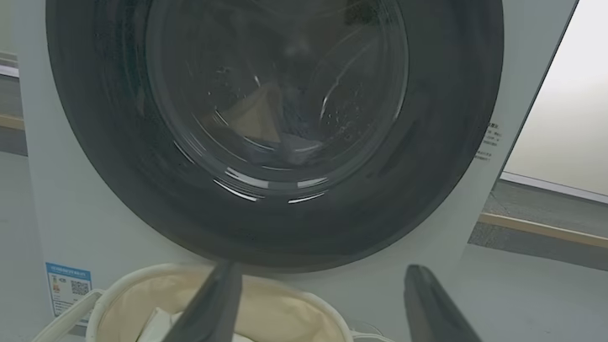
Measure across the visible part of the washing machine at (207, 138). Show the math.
Physical span ≈ 60.0 cm
Edges: (27, 138), (514, 138)
Span in the image = 514 − 27 = 487 px
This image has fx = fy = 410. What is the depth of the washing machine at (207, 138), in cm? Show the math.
Depth = focal length × physical span / span in the image = 410 × 60.0 / 487 = 50.5 cm
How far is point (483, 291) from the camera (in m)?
1.089
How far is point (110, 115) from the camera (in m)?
0.462
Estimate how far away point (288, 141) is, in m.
0.621
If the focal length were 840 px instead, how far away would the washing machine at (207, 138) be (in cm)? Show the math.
Depth = focal length × physical span / span in the image = 840 × 60.0 / 487 = 103.5 cm
